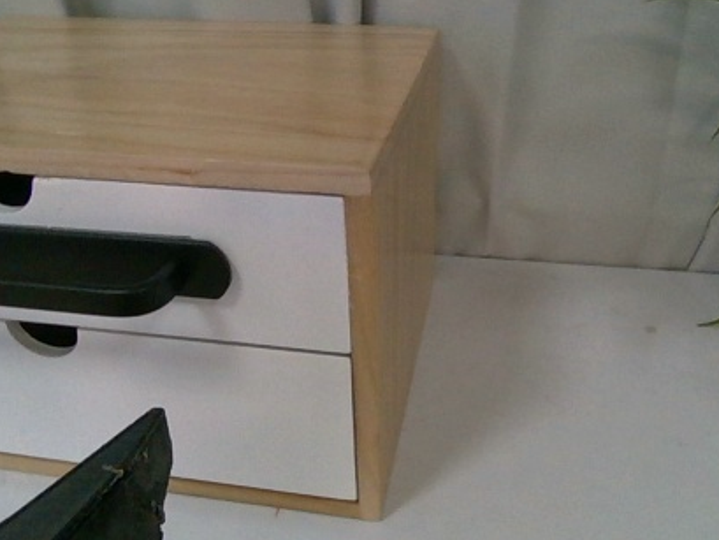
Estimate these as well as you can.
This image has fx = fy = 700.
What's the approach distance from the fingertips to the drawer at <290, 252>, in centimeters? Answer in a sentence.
For the fingertips to be even with the drawer at <290, 252>, the arm must advance 18.2 cm.
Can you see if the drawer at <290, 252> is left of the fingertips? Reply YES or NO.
YES
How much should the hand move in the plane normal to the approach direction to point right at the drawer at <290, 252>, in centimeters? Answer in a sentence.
Aligning the claw with the drawer at <290, 252> in the gripper's frame takes 4.9 cm left and 7.2 cm down.
